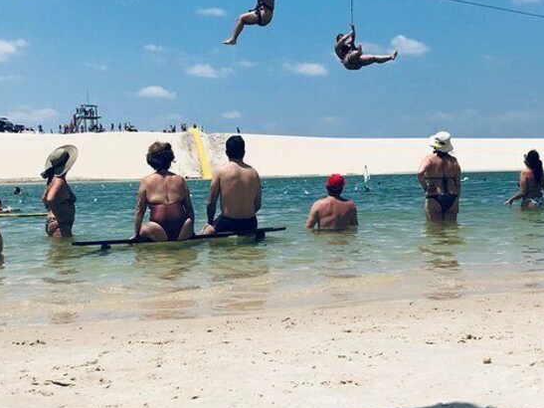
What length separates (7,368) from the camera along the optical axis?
172 inches

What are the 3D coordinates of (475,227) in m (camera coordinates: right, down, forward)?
(3.94, 0.45, 12.67)

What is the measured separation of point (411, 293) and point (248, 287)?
1792mm

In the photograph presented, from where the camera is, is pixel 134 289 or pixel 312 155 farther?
pixel 312 155

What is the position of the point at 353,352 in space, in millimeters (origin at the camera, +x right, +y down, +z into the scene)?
(528, 959, 4296)

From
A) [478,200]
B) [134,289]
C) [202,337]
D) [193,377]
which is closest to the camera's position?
[193,377]

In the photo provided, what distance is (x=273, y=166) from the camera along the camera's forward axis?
234ft

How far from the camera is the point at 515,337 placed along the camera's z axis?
177 inches

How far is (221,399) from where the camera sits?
11.6ft

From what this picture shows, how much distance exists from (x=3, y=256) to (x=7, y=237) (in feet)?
11.9

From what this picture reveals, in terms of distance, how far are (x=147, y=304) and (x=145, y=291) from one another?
0.70m

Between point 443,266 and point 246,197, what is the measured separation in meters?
3.63

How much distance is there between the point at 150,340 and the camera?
16.3 feet

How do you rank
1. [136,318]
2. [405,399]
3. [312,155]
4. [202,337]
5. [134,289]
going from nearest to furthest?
[405,399] → [202,337] → [136,318] → [134,289] → [312,155]

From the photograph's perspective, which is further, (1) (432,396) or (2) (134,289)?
(2) (134,289)

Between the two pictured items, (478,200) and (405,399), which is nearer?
(405,399)

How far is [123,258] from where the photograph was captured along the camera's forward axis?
9.75 meters

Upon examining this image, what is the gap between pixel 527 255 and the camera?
29.4 feet

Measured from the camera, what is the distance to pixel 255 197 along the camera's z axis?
10712mm

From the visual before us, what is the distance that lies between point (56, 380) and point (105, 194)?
3395cm

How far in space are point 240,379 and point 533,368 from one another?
1679 mm

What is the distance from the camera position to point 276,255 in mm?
9575

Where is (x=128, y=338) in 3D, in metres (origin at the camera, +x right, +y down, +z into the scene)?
(-1.07, 1.01, 5.10)
